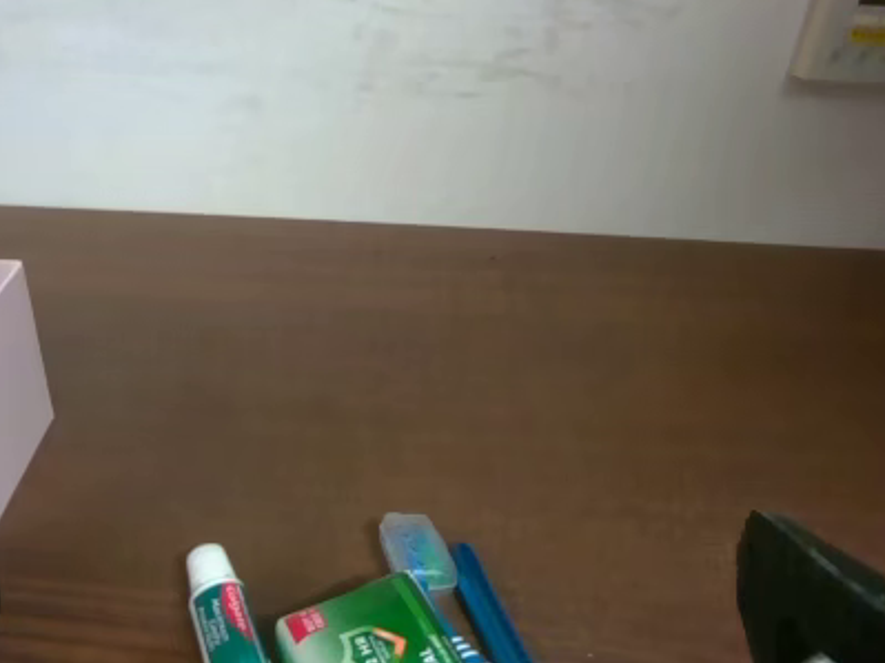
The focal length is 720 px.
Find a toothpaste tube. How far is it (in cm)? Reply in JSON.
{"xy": [236, 659], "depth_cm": 24.5}
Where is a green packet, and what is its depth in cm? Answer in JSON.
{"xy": [362, 644], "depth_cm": 24.1}
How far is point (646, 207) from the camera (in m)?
0.62
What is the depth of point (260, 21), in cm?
55.0
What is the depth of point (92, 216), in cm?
62.5
